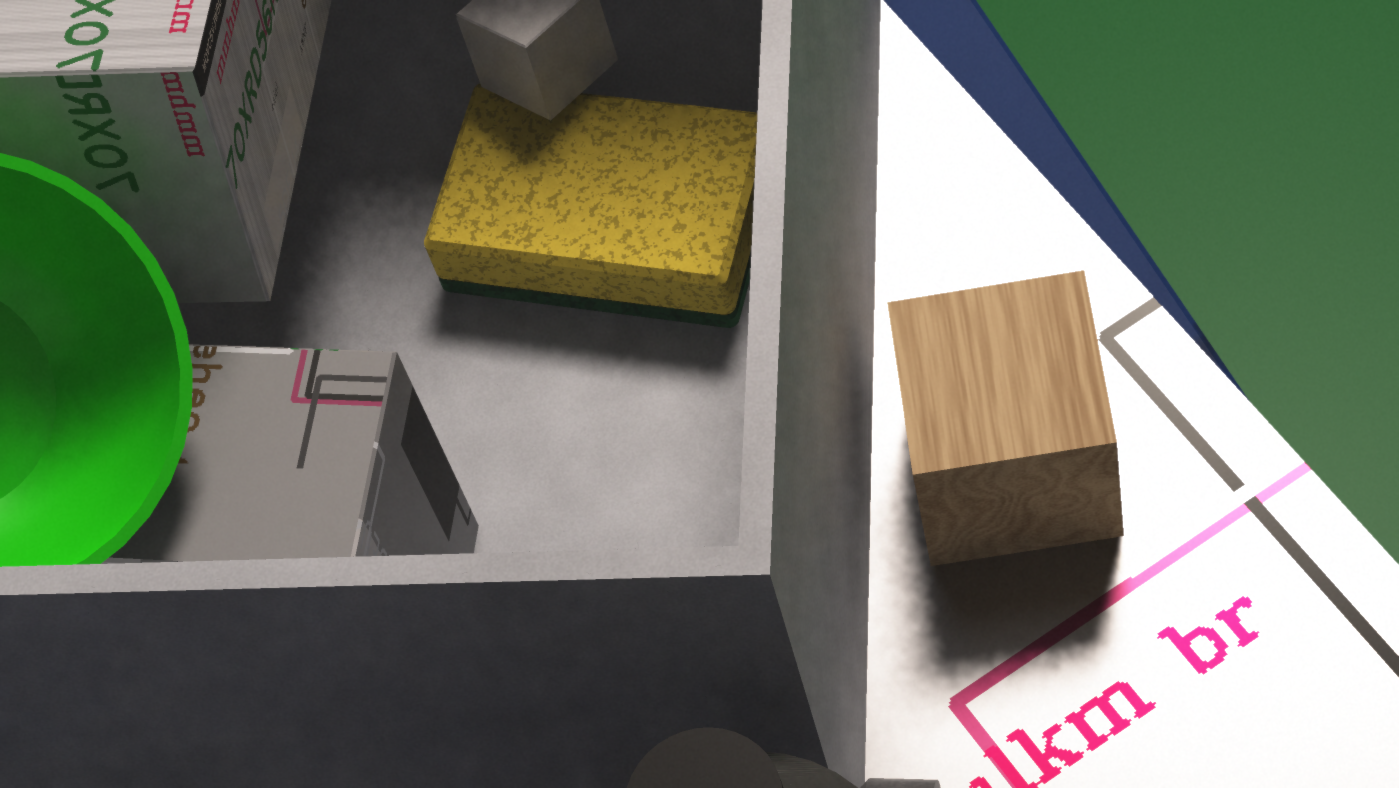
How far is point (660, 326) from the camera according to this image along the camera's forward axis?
83.1 cm

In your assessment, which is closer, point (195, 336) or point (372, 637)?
point (372, 637)

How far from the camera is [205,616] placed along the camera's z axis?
630mm

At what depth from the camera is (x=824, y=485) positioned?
0.697 metres

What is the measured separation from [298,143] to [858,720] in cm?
21.0

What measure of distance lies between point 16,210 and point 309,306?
14.7cm

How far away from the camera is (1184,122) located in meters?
1.846

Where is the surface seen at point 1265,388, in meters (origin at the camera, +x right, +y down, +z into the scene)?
(0.323, -0.003, 1.748)

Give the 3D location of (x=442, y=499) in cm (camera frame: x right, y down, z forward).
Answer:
(-6.5, 2.7, 77.4)

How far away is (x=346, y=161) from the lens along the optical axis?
0.875m

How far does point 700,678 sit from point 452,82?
0.951ft

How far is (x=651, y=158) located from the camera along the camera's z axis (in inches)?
32.64

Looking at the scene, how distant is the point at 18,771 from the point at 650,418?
19.8cm

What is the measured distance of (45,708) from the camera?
67.6cm

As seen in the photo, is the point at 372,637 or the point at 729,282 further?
the point at 729,282

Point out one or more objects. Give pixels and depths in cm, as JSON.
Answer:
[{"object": "cube", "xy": [1007, 418], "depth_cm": 74.7}]

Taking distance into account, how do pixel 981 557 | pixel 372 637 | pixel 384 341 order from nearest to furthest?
pixel 372 637
pixel 981 557
pixel 384 341

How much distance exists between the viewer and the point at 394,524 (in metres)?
0.734
